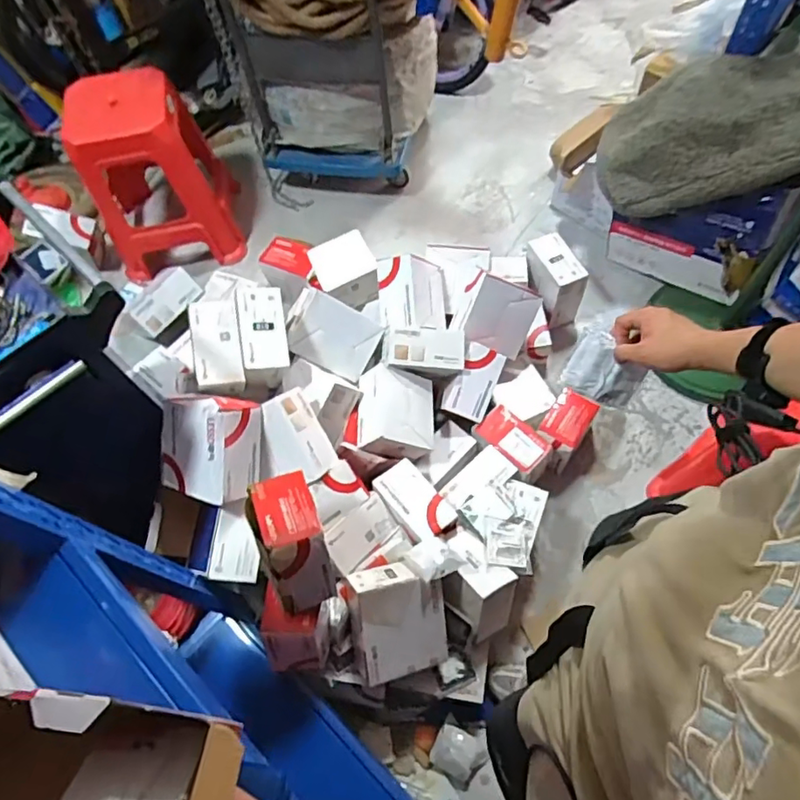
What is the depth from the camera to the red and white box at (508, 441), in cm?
142.4
